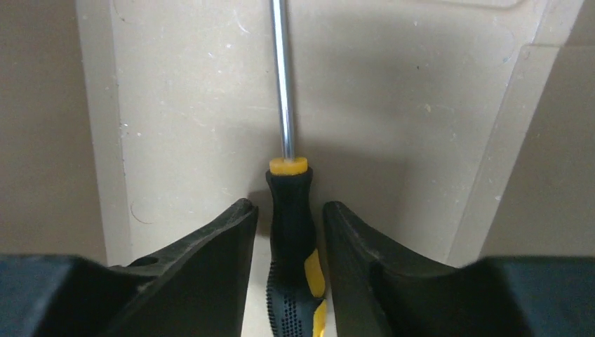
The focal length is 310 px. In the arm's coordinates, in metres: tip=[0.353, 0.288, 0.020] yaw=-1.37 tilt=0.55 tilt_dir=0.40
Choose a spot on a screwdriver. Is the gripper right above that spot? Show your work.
Screwdriver: at (289, 211)
Going straight down, the gripper lands at: (288, 205)
Error right in the picture ≈ 0.002 m
Error up in the picture ≈ 0.003 m
Picture right, in the arm's axes = (cos(yaw), sin(yaw)) = (cos(-1.37), sin(-1.37)) = (0.199, -0.980)
Picture up, in the arm's axes = (-sin(yaw), cos(yaw)) = (0.980, 0.199)
Move = error right * picture right + error up * picture up = 0.002 * (0.199, -0.980) + 0.003 * (0.980, 0.199) = (0.003, -0.001) m
New position = tip + move = (0.353, 0.288) + (0.003, -0.001) = (0.356, 0.287) m
Length of the move = sqrt(0.003^2 + (-0.001)^2) = 0.003 m
Lined up (within 0.02 m)? 0.003 < 0.02, so yes
